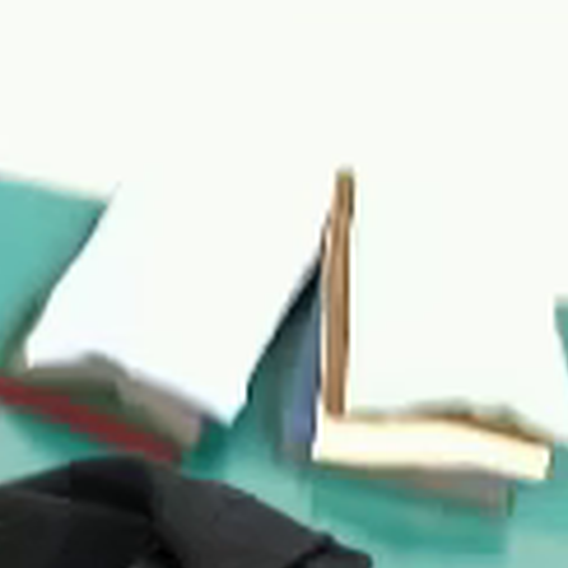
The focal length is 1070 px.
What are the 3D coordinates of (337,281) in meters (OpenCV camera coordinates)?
(0.045, -0.001, 0.931)

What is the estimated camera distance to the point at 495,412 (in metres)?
0.861

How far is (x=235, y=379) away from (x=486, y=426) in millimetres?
209

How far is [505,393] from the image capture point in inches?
33.81

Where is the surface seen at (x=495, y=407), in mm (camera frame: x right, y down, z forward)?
(165, 98, 858)

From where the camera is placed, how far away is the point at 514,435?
0.868 m

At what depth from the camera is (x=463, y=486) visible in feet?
2.846

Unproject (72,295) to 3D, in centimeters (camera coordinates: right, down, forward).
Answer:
(-16.9, 0.9, 84.7)

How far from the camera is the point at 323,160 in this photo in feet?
3.417

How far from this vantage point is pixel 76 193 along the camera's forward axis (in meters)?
1.079

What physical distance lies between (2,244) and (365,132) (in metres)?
0.357

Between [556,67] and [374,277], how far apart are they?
240 millimetres

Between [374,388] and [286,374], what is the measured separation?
116 millimetres

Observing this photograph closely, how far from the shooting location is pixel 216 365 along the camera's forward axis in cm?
81.8

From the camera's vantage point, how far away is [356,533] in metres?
0.813

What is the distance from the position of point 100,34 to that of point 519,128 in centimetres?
39.0

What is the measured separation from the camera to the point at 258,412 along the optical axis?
2.925ft

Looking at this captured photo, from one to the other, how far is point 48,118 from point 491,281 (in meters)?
0.451
